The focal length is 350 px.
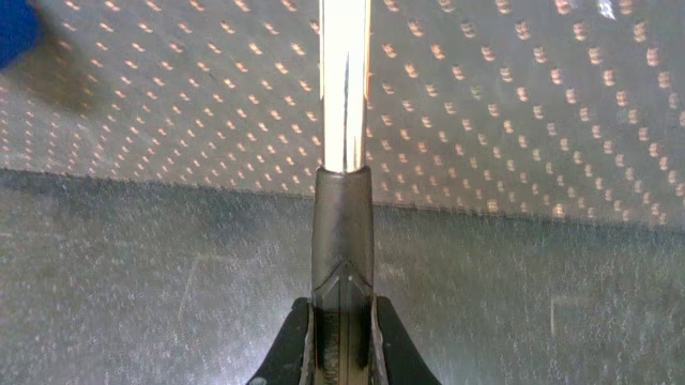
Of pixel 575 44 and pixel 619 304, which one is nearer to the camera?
pixel 575 44

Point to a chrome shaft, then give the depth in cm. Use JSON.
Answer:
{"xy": [345, 79], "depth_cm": 7.4}

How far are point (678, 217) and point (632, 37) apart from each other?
188 millimetres

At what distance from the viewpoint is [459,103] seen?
0.695 feet

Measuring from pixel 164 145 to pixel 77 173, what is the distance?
14.8 centimetres

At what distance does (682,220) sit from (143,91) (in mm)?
422

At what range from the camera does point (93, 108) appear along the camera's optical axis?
10.80 inches

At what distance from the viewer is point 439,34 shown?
17.8cm

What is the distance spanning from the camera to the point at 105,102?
0.27 metres

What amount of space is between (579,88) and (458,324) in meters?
0.18

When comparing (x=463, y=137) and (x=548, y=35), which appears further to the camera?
(x=463, y=137)

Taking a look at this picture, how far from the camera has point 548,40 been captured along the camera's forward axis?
17.2 cm

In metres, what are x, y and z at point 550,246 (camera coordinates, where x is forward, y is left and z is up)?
(0.288, -0.174, -0.042)

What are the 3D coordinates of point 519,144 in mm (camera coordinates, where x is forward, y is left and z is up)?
(233, -120, 34)

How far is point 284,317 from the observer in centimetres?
29.2

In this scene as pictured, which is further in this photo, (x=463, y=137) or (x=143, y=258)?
(x=143, y=258)

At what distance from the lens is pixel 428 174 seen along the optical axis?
275 millimetres

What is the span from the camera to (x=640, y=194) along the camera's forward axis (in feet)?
0.84
